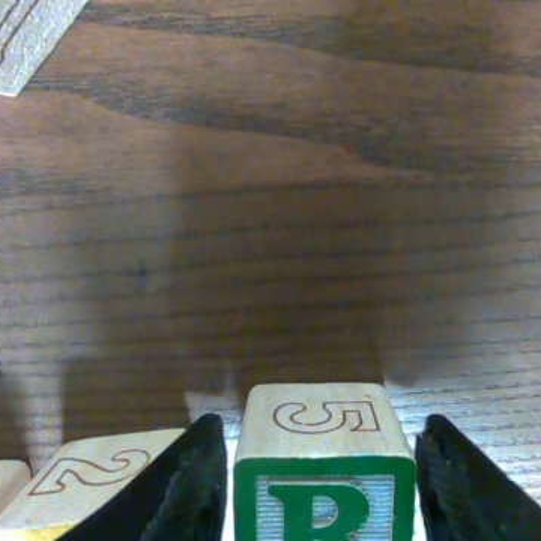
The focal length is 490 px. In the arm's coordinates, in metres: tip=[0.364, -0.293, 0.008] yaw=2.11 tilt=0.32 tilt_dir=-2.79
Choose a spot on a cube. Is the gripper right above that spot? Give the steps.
Cube: at (325, 459)
Going straight down, the gripper lands at: (312, 444)
Gap right in the picture ≈ 0.001 m
Gap up in the picture ≈ 0.005 m (as if seen from straight overhead; perspective puts the point's pixel below the landing spot)
Picture right, in the arm's axes = (cos(yaw), sin(yaw)) = (cos(2.11), sin(2.11)) = (-0.513, 0.858)
Picture up, in the arm's axes = (-sin(yaw), cos(yaw)) = (-0.858, -0.513)
Move = gap right · picture right + gap up · picture up = 0.001 · (-0.513, 0.858) + 0.005 · (-0.858, -0.513) = (-0.005, -0.002) m
Target = tip + move = (0.364, -0.293) + (-0.005, -0.002) = (0.359, -0.295) m
Distance to move = √((-0.005)² + (-0.002)²) = 0.005 m
Lined up (within 0.02 m)? 0.005 < 0.02, so yes
